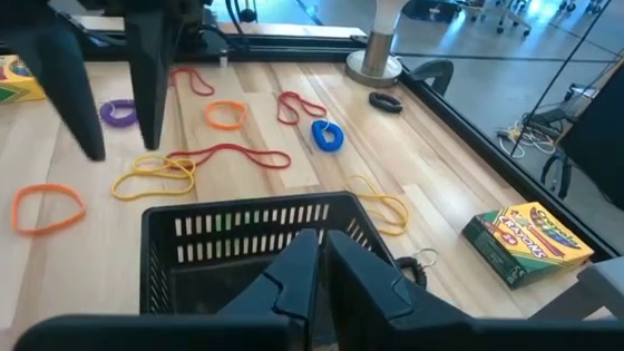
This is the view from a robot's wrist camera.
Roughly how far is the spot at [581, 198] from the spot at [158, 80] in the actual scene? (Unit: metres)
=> My estimate is 2.361 metres.
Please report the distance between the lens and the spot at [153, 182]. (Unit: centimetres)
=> Close to 35.9 centimetres.
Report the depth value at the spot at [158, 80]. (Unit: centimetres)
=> 15.3 centimetres or so.
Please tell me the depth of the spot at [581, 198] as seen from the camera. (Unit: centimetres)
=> Estimated at 197.3 centimetres.
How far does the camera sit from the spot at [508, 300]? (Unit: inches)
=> 13.1 inches from the camera.
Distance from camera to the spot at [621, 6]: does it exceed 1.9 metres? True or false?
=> True.
